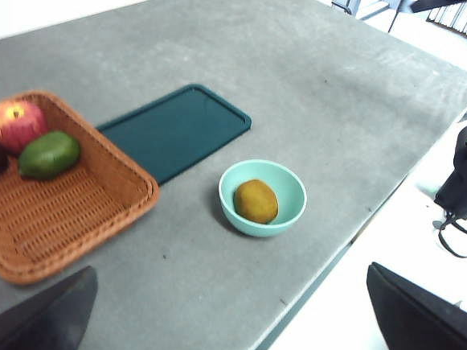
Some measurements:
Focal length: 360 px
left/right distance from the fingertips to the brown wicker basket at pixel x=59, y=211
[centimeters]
23.0 centimeters to the left.
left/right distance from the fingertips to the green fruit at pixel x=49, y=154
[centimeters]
24.5 centimeters to the left.
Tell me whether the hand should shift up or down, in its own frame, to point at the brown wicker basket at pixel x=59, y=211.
Down.
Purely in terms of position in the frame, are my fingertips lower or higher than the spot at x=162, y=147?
Lower.
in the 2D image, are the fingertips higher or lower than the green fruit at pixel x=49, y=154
Lower.
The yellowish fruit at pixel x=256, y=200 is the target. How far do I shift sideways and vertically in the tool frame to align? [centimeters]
3.0 centimeters to the right / 12.2 centimeters down.
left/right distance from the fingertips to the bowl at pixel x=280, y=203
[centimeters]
6.9 centimeters to the right.
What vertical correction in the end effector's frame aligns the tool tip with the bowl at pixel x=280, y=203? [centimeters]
14.4 centimeters down.
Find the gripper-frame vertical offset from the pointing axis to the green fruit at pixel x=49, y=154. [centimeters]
5.9 centimeters down.
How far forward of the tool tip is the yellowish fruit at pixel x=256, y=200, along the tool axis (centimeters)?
35.5 centimeters.
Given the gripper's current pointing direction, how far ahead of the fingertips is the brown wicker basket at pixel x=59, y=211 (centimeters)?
33.7 centimeters.
